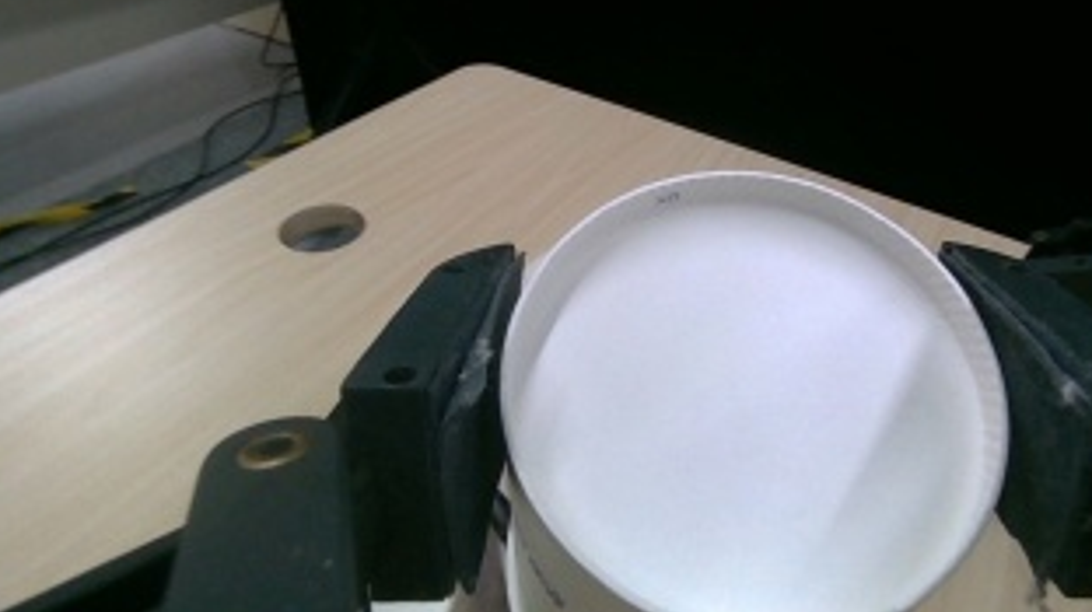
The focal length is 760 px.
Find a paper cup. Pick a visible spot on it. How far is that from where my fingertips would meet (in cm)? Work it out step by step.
Where the fingertips would meet: at (719, 302), depth ≈ 11.4 cm
Paper cup: at (754, 389), depth ≈ 8.4 cm
Ahead = object depth - fingertip depth = 8.4 - 11.4 = -3.0 cm
Right of the fingertips ≈ 0.1 cm
Down from the fingertips ≈ 0.8 cm
Straight-line distance = √(ahead² + right² + down²) = √((-3.0)² + 0.1² + 0.8²) = 3.1 cm
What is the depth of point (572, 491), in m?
0.078
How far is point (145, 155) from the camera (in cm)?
165.3
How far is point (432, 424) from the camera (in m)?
0.069
